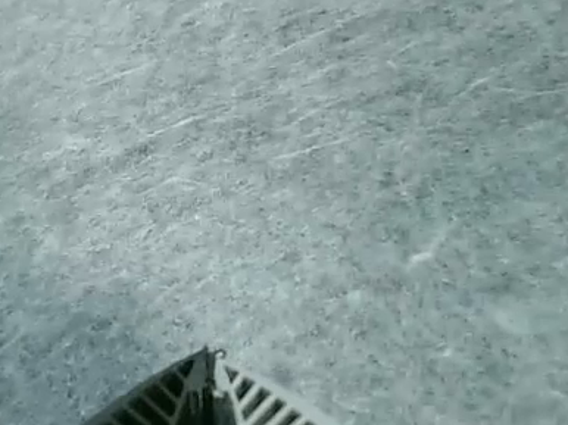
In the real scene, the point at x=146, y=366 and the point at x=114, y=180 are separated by 57 mm, point to point.
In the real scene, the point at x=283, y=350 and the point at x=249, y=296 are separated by 18 mm, point to point.
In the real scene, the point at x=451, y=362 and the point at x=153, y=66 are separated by 124 mm, point to point.
